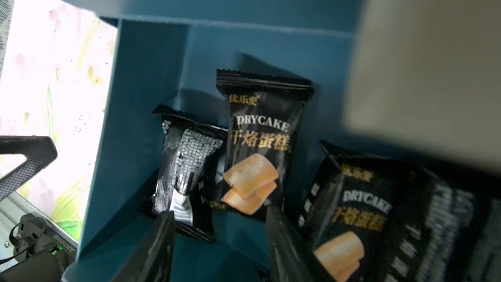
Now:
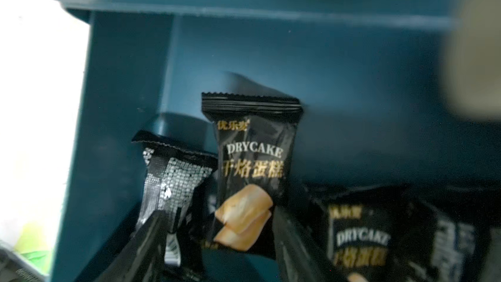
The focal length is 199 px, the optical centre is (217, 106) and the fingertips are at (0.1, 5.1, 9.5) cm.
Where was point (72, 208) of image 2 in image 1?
[100, 172]
